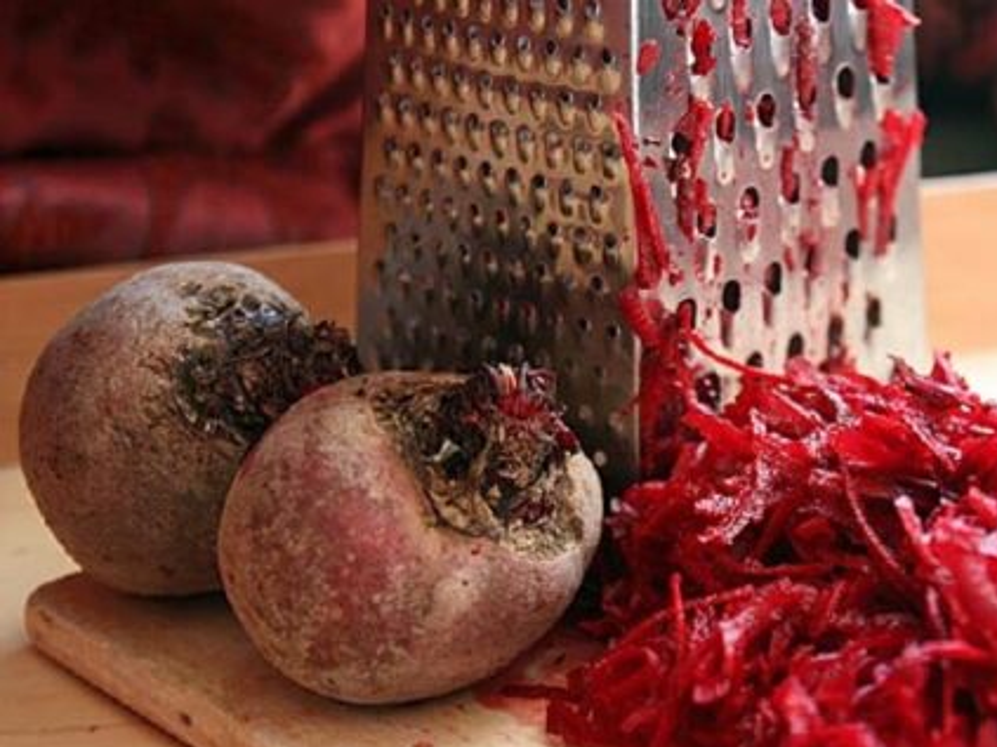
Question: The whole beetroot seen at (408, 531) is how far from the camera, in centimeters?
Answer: 63.4

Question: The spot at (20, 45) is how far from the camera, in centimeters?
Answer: 84.3

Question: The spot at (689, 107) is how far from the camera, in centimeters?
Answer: 70.2

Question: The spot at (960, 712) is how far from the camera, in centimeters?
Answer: 59.9

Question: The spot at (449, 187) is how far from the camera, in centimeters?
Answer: 73.9

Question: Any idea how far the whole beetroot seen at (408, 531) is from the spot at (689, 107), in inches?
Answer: 4.9

